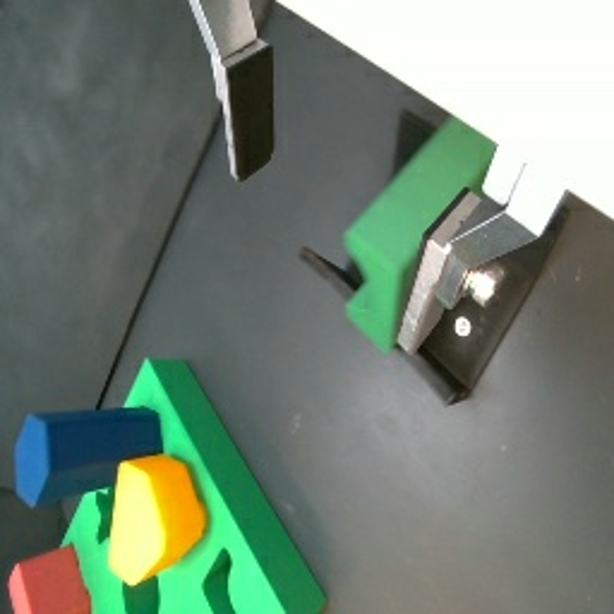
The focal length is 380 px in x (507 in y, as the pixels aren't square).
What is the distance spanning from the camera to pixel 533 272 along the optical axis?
0.800 feet

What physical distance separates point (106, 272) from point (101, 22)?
194 millimetres

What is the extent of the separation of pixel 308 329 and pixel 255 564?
0.485 feet

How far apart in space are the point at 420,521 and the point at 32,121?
1.508ft

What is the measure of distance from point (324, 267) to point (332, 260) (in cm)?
7.2

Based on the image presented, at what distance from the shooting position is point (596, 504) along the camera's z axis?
0.224 metres

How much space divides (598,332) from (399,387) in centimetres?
12.9

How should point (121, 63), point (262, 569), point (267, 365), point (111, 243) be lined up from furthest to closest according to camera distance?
point (111, 243), point (121, 63), point (267, 365), point (262, 569)

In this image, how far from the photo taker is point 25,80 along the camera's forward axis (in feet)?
1.216

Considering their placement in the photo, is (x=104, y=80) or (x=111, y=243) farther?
(x=111, y=243)

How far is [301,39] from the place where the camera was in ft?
1.218

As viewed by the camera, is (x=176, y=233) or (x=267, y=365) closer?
(x=267, y=365)

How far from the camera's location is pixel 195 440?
1.092 ft

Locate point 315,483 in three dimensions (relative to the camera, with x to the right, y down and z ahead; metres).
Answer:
(0.013, 0.111, 0.319)

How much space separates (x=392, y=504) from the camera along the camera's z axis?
284 mm

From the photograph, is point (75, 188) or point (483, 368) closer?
point (483, 368)

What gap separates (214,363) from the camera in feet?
1.276

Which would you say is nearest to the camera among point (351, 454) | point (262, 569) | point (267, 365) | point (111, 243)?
point (262, 569)

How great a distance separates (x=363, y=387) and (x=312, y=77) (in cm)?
22.5

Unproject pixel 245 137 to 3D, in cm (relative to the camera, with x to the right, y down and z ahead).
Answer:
(-2.3, -5.5, 16.1)

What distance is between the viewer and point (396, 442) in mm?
287

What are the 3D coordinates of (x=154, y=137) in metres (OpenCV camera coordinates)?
(-0.157, -0.140, 0.405)

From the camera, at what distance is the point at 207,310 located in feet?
1.314
